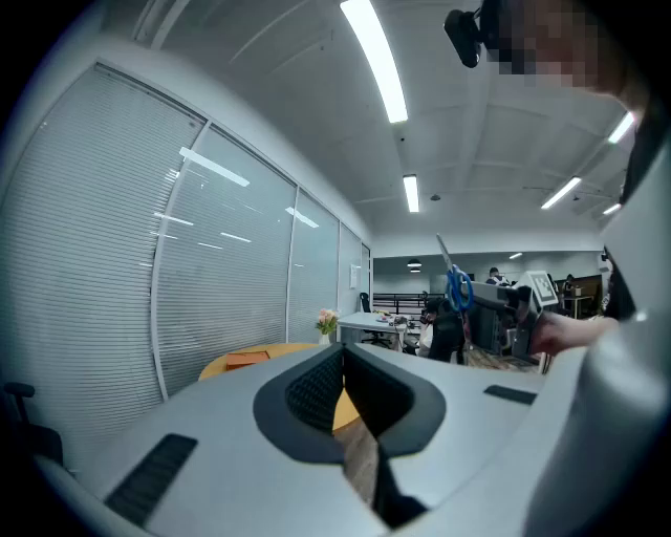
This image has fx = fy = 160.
<question>Would you say the point at <379, 275> sits under 3.8 m away from the camera? Write 1 for yes and 0 for no.</question>
<answer>0</answer>
<question>Would you say the point at <409, 220> sits under 3 m away from the camera? Write 1 for yes and 0 for no.</question>
<answer>0</answer>
<question>Would you say the point at <330, 162> sits under 3.1 m away from the camera? Write 1 for yes and 0 for no.</question>
<answer>1</answer>
<question>Would you say the point at <281, 189> sits under 0.8 m away from the camera? Write 1 for yes and 0 for no.</question>
<answer>0</answer>
<question>Would you say the point at <308, 236> sits under 1.1 m away from the camera? Write 1 for yes and 0 for no.</question>
<answer>0</answer>
